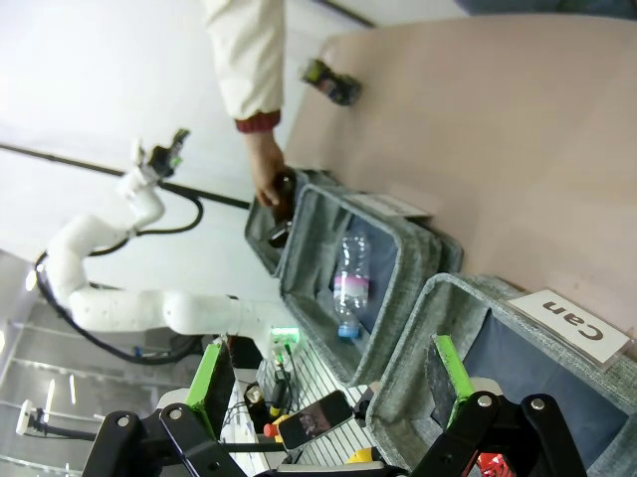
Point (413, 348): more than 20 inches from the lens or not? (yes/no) no
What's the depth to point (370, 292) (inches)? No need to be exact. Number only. 23
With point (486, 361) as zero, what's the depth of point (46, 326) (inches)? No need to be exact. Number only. 104
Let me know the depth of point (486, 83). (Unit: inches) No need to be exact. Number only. 17
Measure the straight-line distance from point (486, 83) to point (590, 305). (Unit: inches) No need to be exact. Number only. 13
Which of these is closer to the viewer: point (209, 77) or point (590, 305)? point (590, 305)
